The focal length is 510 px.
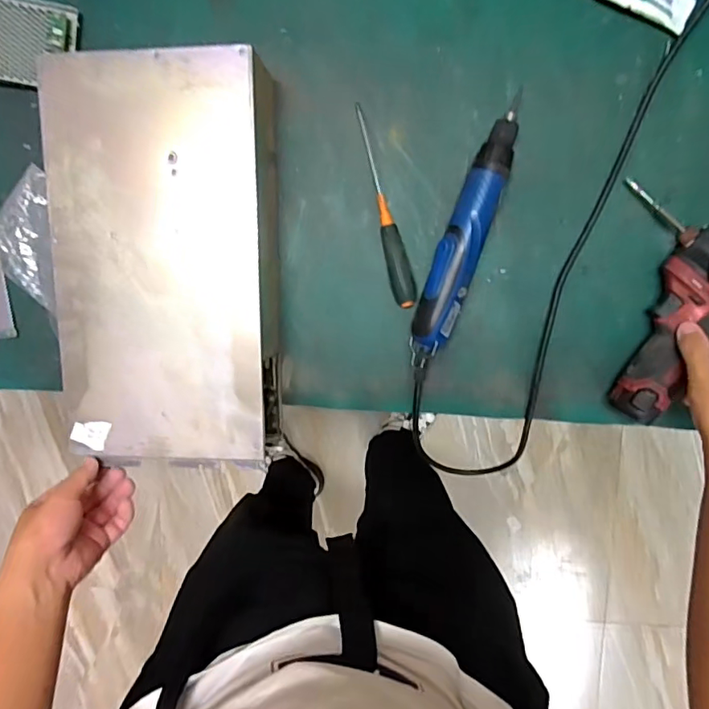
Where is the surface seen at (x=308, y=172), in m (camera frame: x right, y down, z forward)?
(-0.050, -0.195, 0.551)

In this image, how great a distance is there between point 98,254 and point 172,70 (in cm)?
18.4

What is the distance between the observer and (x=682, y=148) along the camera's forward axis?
20.18 inches

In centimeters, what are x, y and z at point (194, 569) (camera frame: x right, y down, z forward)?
(-20.2, 27.2, 65.1)

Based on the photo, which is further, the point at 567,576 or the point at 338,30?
the point at 567,576

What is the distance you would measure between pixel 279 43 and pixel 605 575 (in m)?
1.40

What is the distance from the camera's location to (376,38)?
20.67 inches

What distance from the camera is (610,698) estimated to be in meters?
1.34

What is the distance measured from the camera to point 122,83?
0.47m

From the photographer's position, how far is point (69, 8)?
0.54 meters

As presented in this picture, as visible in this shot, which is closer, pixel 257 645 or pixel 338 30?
pixel 257 645

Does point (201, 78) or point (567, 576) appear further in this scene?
point (567, 576)

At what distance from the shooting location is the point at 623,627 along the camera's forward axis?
4.325 ft

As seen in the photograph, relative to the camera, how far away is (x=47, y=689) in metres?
0.39

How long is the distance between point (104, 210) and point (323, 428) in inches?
36.26

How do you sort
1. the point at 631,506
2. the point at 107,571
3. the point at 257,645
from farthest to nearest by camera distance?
1. the point at 107,571
2. the point at 631,506
3. the point at 257,645

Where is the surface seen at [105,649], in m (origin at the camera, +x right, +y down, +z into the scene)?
(-0.705, 0.837, 1.458)

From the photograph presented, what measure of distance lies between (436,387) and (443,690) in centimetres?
28.0

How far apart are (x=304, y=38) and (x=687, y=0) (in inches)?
14.61

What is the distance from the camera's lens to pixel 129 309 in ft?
1.67

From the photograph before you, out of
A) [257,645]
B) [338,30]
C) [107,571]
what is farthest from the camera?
[107,571]

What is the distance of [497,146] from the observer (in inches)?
19.72

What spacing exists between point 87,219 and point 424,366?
36.2 cm
